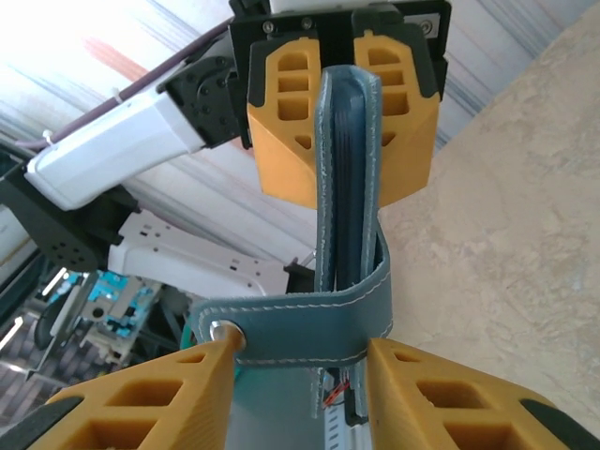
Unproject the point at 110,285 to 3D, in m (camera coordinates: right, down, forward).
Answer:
(-0.377, 0.126, 0.738)

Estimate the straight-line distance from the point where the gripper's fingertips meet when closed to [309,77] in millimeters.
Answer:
90

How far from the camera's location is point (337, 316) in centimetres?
8.8

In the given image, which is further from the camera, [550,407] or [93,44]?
[93,44]

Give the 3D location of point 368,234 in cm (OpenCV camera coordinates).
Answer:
(1.7, 0.3, 8.8)

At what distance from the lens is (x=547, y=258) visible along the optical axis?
34.3 cm

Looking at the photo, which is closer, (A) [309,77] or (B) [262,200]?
(A) [309,77]

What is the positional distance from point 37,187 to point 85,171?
2.31 inches

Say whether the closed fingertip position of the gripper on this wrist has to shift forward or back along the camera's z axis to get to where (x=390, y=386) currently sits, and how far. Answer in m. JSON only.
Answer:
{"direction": "back", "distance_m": 0.023}

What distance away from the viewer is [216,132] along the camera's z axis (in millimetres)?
268

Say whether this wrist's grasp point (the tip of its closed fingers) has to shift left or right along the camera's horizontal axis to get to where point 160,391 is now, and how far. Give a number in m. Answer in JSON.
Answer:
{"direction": "left", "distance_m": 0.028}

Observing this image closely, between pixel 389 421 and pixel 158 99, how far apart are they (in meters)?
0.254

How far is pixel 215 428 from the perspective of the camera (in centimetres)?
7.7

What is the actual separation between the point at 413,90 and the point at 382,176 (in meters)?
0.033

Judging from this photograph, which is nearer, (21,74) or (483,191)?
(483,191)

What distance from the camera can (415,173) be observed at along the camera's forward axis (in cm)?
12.1

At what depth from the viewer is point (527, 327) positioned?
32.5cm

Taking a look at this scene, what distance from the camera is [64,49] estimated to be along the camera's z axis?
60.0 centimetres

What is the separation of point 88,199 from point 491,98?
1.976 feet

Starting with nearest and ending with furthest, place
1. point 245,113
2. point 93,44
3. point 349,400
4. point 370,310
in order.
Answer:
point 370,310 → point 245,113 → point 349,400 → point 93,44

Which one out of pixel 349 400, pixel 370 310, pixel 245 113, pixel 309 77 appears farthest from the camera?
pixel 349 400

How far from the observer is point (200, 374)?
0.072m

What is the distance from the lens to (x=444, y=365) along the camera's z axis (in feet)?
0.249

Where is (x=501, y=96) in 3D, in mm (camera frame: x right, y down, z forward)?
(296, -184, 533)

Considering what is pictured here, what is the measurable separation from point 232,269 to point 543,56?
50.1 cm

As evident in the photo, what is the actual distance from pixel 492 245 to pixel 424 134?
0.344m

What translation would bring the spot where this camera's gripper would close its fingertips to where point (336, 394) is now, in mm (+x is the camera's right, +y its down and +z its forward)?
(49, 190, 387)
